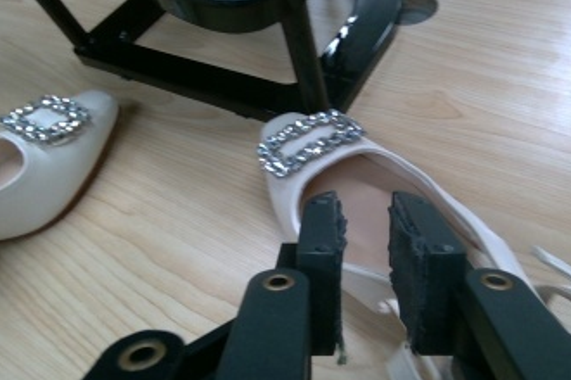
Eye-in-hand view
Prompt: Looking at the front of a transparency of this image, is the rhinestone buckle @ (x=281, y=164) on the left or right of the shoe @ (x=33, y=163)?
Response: Right.

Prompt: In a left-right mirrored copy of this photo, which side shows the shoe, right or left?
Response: Right.

